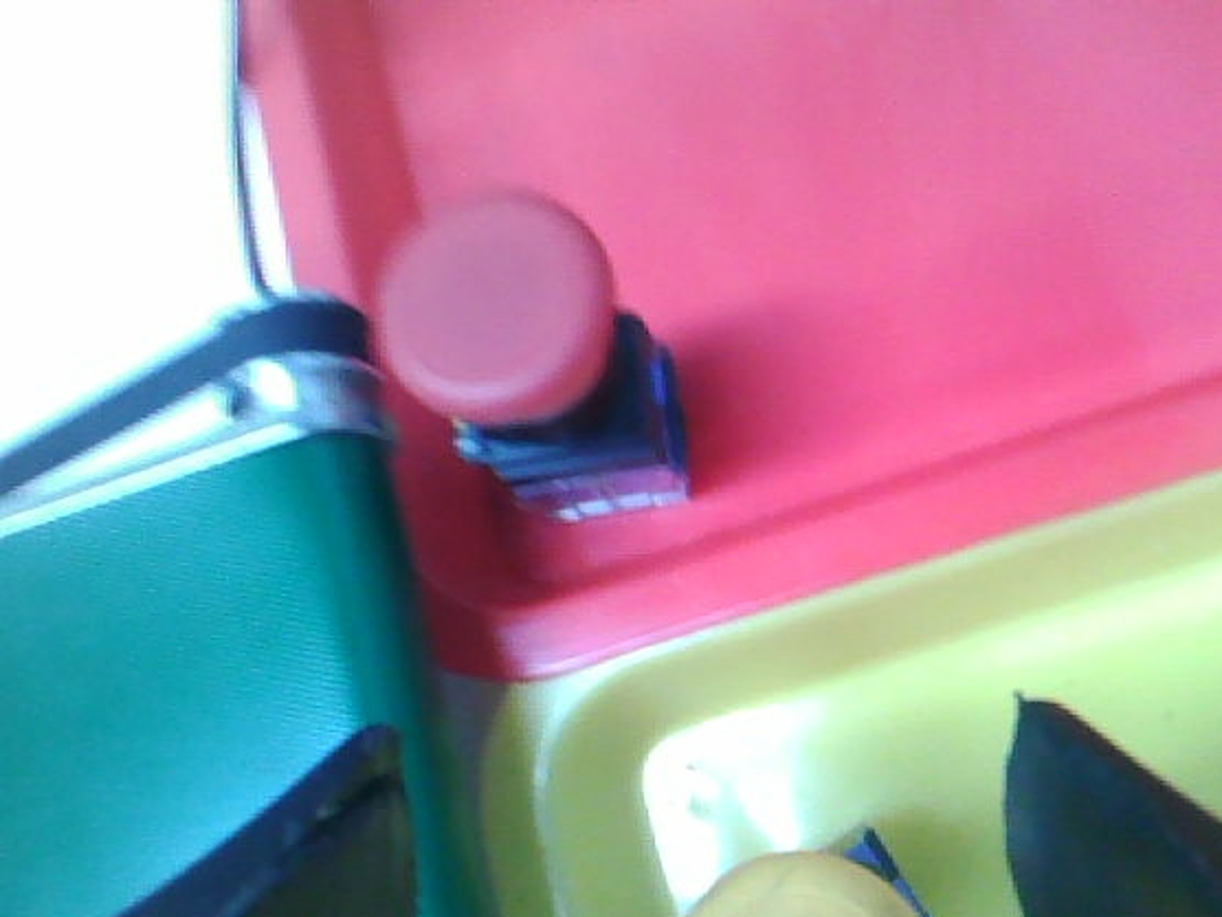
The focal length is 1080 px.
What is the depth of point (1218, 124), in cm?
24.4
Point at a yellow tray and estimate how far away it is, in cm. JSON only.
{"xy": [1218, 616], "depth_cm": 21.9}
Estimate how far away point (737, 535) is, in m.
0.22
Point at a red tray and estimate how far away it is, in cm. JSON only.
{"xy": [983, 269], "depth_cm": 24.5}
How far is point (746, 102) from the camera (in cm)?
26.3
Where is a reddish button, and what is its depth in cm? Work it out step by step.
Location: (500, 291)
Endpoints: (381, 308), (614, 308)
Apparent size = 614 - 381 = 233 px
Real size: about 3.7 cm
Depth = focal length * real size / apparent size = 1080 * 3.7 / 233 = 17.2 cm
